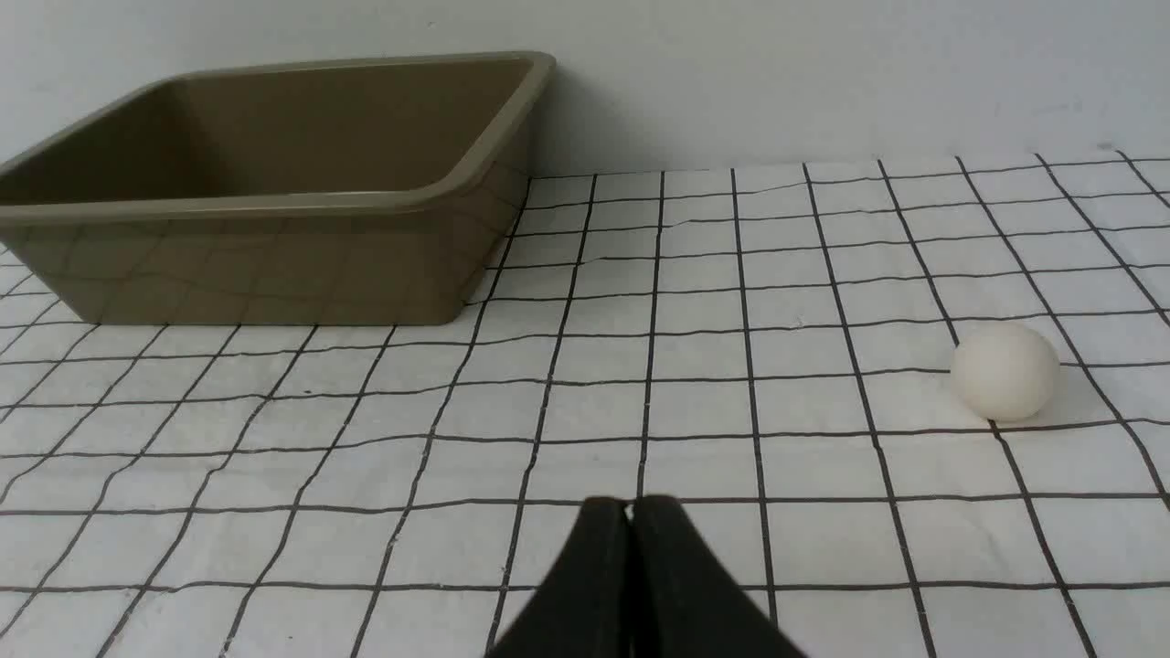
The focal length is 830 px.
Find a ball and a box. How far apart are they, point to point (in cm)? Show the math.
Ball: at (1005, 371), depth: about 33.5 cm
Box: at (275, 266), depth: about 43.7 cm
Gap across the image: about 33.7 cm
Depth gap = 43.7 - 33.5 = 10.2 cm
Straight-line distance = sqrt(gap across the image^2 + depth gap^2) = sqrt(33.7^2 + 10.2^2) = 35.2 cm
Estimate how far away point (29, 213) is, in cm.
41.7
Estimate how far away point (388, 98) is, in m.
0.58
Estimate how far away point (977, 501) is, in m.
0.31
